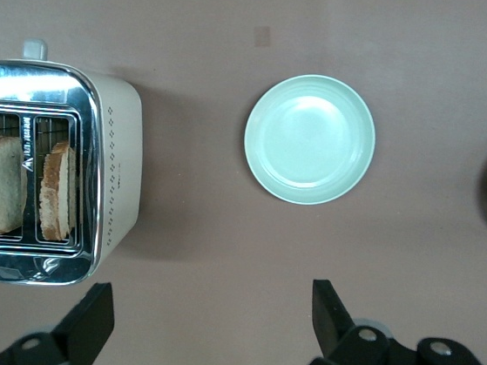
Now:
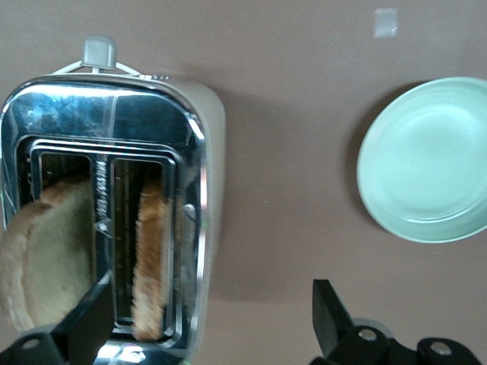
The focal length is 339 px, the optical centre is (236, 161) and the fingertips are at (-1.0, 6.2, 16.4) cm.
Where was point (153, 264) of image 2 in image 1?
[53, 179]
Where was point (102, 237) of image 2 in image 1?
[27, 173]
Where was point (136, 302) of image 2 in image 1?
[41, 205]
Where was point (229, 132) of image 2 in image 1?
[147, 118]
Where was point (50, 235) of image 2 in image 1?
out of view
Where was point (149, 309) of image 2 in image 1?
[51, 211]
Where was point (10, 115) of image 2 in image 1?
out of view
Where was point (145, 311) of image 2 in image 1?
[49, 212]
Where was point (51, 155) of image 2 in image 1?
out of view
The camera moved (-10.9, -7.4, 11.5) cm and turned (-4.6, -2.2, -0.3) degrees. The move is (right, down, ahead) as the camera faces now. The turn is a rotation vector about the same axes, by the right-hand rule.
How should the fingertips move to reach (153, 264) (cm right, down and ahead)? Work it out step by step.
Match in image 1: (53, 179)
Lens distortion: small
Without the rotation = (53, 179) rotated by (4.6, 2.2, 0.3) degrees = (70, 151)
Shift in y = 151 - 264 = -113 px
Pixels from centre = 151 - 161 = -10 px
Depth = (focal length * move down - pixels from centre * move ahead) / shift = (339 * (-7.4) - (-10) * 11.5) / (-113) = (-2508.6 - (-115)) / (-113) = -2393.6 / (-113) = 21.2 cm
Right of the camera = (x - centre x) * depth / focal length = (153 - 236) * 21.2 / 339 = -5.2 cm
Down from the camera = (y - centre y) * depth / focal length = (264 - 161) * 21.2 / 339 = 6.4 cm
From the fingertips = (right, down, depth) - fingertips = (-5.2, 6.4, 21.2) - (-1.0, 6.2, 16.4) = (-4.2, 0.2, 4.8) cm
Between the fingers? no
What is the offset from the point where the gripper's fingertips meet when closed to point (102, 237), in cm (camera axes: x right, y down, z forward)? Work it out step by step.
Match in image 1: (27, 173)
Lens distortion: small
Without the rotation = (27, 173) rotated by (4.6, 2.2, 0.3) degrees = (44, 145)
Shift in y = 145 - 237 = -92 px
Pixels from centre = 145 - 161 = -16 px
Depth = (focal length * move down - pixels from centre * move ahead) / shift = (339 * (-7.4) - (-16) * 11.5) / (-92) = (-2508.6 - (-184)) / (-92) = -2324.6 / (-92) = 25.3 cm
Right of the camera = (x - centre x) * depth / focal length = (102 - 236) * 25.3 / 339 = -10.0 cm
Down from the camera = (y - centre y) * depth / focal length = (237 - 161) * 25.3 / 339 = 5.7 cm
From the fingertips = (right, down, depth) - fingertips = (-10.0, 5.7, 25.3) - (-1.0, 6.2, 16.4) = (-9.0, -0.5, 8.9) cm
Between the fingers? no
